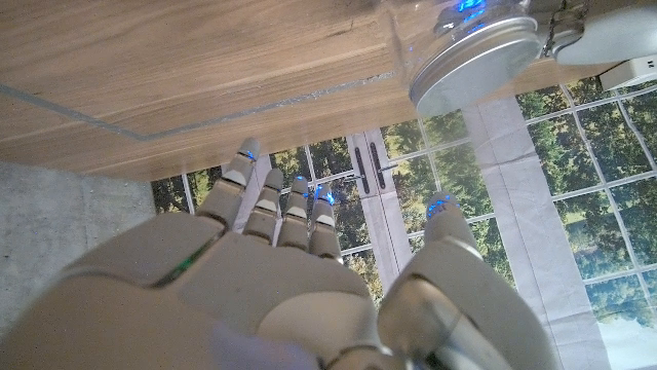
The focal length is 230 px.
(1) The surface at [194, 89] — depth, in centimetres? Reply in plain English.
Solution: About 32.5 cm.
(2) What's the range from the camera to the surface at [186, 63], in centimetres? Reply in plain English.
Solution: The surface at [186, 63] sits about 27.6 cm away.
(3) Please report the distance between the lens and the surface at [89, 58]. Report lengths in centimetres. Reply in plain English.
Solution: The surface at [89, 58] sits about 23.9 cm away.
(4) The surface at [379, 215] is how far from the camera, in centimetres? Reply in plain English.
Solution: It's 63.0 cm away.
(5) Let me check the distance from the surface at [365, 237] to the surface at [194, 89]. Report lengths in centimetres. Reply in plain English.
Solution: Approximately 48.7 cm.
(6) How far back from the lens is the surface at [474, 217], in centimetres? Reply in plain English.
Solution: 60.4 cm.
